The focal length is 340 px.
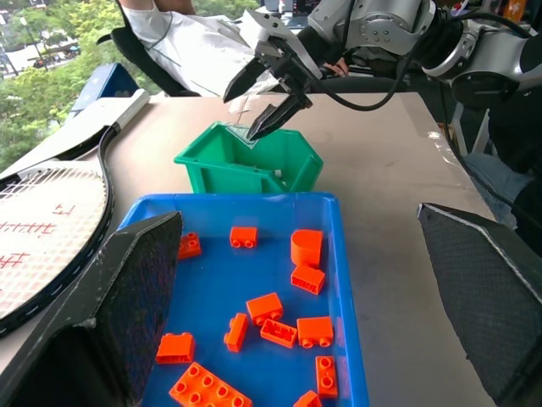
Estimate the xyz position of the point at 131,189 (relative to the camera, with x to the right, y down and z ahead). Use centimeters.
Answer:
(-21.1, -2.4, 50.1)

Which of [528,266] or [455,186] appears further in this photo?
[455,186]

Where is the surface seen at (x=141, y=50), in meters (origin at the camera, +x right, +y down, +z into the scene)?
(-0.413, -0.490, 1.042)

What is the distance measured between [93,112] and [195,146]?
416 mm

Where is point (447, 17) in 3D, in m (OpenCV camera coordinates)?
(0.185, -0.199, 0.348)

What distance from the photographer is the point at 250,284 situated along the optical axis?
34.3cm

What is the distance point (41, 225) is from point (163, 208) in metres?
0.20

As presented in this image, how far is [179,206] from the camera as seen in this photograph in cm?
37.9

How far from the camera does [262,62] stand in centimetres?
34.0

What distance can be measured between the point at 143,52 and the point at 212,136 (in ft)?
2.49

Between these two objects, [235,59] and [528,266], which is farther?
[235,59]

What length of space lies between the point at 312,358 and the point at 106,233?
12.03 inches

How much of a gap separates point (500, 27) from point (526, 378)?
43.2 cm

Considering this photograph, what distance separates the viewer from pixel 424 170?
488 mm

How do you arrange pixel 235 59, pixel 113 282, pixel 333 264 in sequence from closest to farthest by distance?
pixel 113 282
pixel 333 264
pixel 235 59

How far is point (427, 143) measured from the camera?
54.9cm

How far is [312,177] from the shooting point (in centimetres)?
44.9

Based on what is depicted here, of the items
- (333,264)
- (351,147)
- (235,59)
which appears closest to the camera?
(333,264)

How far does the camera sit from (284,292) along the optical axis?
0.33 m

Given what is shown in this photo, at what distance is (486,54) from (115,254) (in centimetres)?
43.2

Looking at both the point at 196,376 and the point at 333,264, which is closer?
the point at 196,376

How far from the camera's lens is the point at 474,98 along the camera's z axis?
1.297ft

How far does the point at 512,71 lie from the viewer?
348 mm
